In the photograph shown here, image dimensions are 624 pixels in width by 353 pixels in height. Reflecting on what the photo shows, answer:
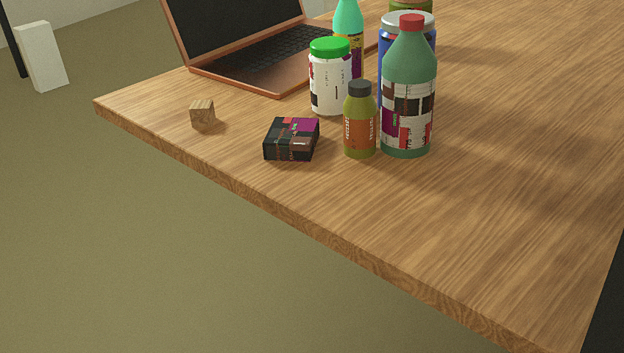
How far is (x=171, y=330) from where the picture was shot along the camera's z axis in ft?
5.25

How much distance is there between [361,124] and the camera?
682 mm

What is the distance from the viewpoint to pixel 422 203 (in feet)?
2.04

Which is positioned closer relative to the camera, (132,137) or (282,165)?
(282,165)

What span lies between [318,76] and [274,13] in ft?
1.40

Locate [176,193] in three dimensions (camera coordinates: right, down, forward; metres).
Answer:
(-0.565, 0.069, 2.214)

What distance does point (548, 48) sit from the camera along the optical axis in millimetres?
1011

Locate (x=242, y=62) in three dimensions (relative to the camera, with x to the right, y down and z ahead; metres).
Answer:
(-0.131, -0.216, 0.997)

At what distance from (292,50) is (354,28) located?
22.3cm

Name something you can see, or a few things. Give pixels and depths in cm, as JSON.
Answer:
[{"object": "jar", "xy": [330, 74], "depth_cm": 77.3}, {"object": "bottle", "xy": [359, 120], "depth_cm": 67.9}, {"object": "laptop", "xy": [249, 42], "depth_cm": 109.0}]

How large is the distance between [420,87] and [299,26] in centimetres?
57.2

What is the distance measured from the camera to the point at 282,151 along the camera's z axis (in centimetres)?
70.8

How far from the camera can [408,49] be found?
2.090 ft

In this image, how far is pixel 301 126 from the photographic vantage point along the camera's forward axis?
740mm

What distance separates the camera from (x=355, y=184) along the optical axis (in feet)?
2.17

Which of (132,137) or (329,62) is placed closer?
(329,62)

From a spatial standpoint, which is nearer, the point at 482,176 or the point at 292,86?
the point at 482,176

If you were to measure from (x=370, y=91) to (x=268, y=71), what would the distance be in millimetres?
329
